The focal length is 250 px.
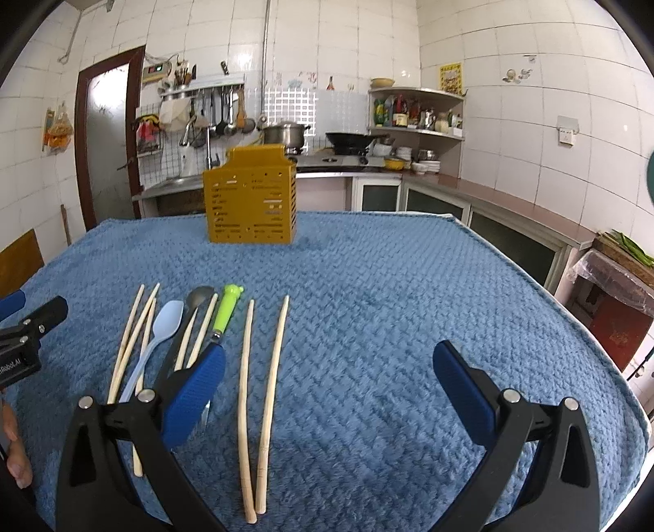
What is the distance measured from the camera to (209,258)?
0.37 meters

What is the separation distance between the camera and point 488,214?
87.8 cm

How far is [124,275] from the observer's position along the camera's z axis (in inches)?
12.08

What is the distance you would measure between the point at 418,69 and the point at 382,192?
4.692ft

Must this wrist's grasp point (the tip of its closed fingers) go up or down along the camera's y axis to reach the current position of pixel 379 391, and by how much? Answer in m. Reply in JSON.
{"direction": "down", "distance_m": 0.059}

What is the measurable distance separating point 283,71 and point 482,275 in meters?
1.83

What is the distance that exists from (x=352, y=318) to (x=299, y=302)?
0.06 meters

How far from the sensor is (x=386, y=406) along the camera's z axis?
0.16 m

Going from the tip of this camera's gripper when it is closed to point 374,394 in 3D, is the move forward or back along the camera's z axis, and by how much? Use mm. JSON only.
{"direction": "forward", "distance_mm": 46}

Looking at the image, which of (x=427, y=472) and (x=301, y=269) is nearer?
(x=427, y=472)

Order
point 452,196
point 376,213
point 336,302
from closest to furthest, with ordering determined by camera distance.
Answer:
point 336,302, point 376,213, point 452,196

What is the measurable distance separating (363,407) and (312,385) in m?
0.04

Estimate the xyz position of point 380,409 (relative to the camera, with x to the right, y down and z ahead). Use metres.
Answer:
(0.039, 0.103, 0.162)

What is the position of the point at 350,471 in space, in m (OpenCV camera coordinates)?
(0.015, 0.126, 0.119)

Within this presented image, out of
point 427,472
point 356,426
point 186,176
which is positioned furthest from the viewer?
point 186,176

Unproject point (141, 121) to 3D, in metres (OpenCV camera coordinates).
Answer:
(-1.219, -0.964, 1.095)

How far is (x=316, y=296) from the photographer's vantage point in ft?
0.95

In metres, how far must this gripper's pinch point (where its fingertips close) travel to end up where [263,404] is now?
0.09

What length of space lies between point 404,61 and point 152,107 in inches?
80.11

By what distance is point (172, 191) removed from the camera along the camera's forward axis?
1.03 meters

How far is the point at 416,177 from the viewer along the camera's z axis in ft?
4.32

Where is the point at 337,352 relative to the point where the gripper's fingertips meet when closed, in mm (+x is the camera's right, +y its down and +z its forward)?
(7, 37, 86)

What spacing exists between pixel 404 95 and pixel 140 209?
1921 mm

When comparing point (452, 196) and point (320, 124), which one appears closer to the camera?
point (452, 196)

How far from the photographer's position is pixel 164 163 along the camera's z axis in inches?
54.94

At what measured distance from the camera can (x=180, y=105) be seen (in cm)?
114.6

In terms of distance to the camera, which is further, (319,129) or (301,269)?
(319,129)
